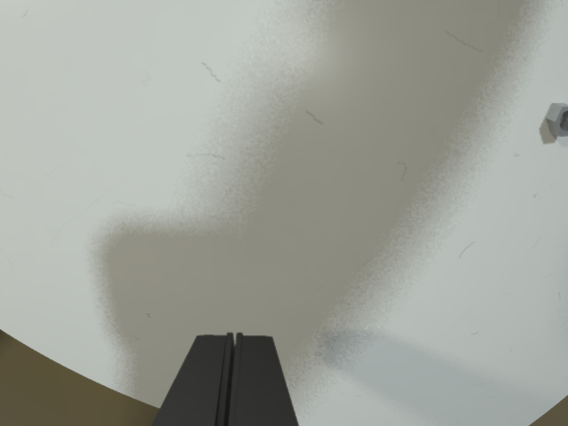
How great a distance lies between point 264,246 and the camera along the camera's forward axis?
0.327 ft

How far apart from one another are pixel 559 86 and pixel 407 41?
0.056 meters

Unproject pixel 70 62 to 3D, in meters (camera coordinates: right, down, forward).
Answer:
(-0.056, -0.040, 0.072)

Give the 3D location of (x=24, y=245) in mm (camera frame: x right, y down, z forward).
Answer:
(-93, 12, 98)

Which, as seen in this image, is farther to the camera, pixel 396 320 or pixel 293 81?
pixel 396 320

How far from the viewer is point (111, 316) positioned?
11.3cm

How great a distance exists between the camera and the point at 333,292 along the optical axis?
0.109 meters

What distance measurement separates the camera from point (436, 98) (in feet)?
0.264

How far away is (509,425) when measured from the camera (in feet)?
0.606

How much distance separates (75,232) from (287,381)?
10.1cm

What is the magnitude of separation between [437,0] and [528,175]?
0.203ft

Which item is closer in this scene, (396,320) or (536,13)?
(536,13)

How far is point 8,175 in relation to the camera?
85mm

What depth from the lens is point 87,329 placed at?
11.7 cm

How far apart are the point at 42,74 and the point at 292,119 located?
0.071 m

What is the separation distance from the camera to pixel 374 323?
11.7 cm
